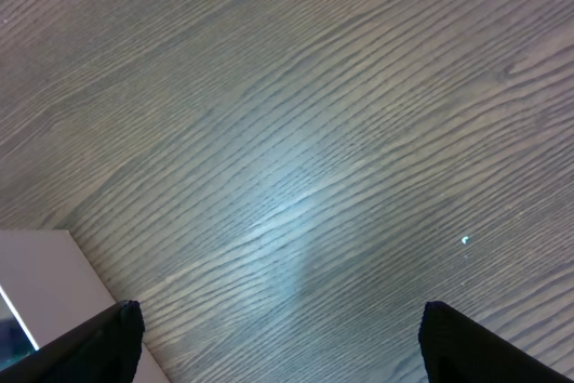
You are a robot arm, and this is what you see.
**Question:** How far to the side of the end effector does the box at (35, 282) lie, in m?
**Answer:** Something like 0.189 m to the left.

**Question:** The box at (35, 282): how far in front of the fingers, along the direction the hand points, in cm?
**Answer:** Roughly 14.5 cm ahead of the tips.

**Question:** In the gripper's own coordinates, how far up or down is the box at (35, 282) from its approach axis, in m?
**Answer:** Move 0.106 m down.

